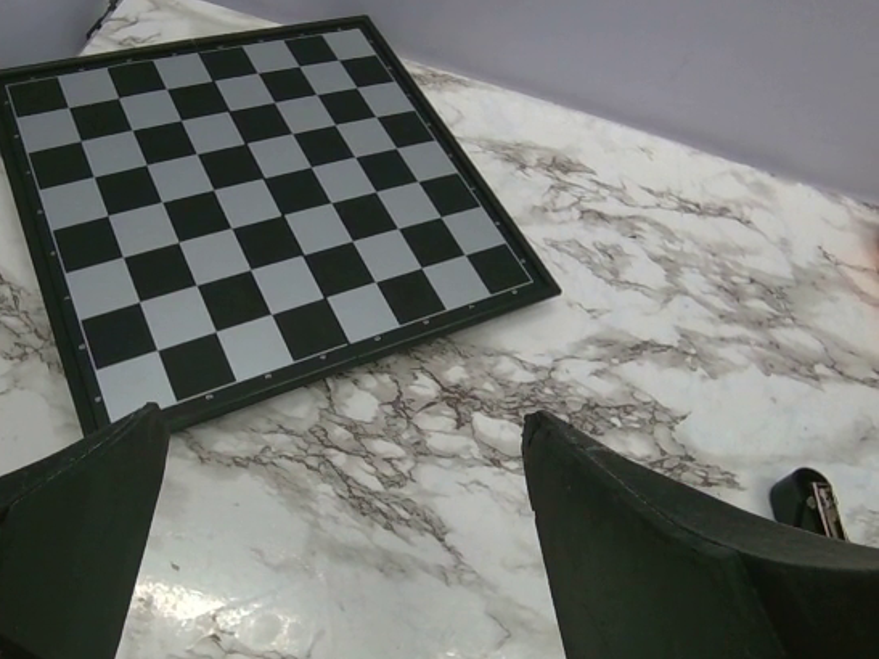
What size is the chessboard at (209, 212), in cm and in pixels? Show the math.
Real size ≈ 31.3 cm
Opposite edges: (33, 264), (453, 141)
Size in the image = sqrt((453 - 33)^2 + (264 - 141)^2) = 438 px
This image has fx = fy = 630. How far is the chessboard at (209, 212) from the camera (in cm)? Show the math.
Distance = focal length * real size / size in the image = 630 * 31.3 / 438 = 45.0 cm
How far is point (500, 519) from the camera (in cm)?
37.2
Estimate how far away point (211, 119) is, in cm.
46.4
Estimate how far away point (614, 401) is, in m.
0.426
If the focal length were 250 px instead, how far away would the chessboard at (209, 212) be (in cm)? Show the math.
Distance = focal length * real size / size in the image = 250 * 31.3 / 438 = 17.9 cm
